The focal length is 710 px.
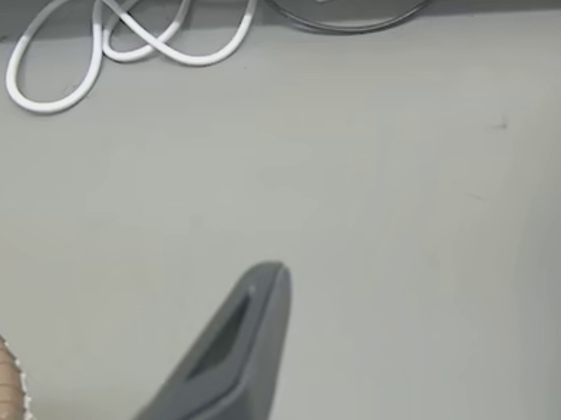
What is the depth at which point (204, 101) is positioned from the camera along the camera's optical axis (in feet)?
1.889

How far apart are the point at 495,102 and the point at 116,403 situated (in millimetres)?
331

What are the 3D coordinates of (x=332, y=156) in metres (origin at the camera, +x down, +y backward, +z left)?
(-0.038, -0.511, -0.037)

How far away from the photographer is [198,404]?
82mm

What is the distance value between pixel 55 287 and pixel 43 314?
0.79 inches

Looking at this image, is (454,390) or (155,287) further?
(155,287)

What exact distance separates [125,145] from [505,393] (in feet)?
1.097

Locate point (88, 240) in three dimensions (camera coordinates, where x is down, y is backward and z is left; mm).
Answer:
(21, -500, 124)

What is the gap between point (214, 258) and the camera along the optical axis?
47.0 centimetres

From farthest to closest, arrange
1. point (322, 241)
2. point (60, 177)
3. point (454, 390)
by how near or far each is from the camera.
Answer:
1. point (60, 177)
2. point (322, 241)
3. point (454, 390)

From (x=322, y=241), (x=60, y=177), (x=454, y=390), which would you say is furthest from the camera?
(x=60, y=177)

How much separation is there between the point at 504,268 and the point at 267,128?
21.3cm

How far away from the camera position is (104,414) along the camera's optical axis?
0.409m

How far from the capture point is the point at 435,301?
0.413 m

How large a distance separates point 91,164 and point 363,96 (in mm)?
205

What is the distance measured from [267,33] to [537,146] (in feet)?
0.844

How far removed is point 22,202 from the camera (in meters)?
0.536

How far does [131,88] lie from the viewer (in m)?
0.600

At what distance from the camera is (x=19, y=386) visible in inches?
9.62

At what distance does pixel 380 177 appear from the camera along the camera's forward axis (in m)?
0.489

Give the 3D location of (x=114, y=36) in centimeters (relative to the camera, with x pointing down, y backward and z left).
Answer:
(-14.6, -64.4, 13.6)

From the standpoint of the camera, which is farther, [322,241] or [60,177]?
[60,177]
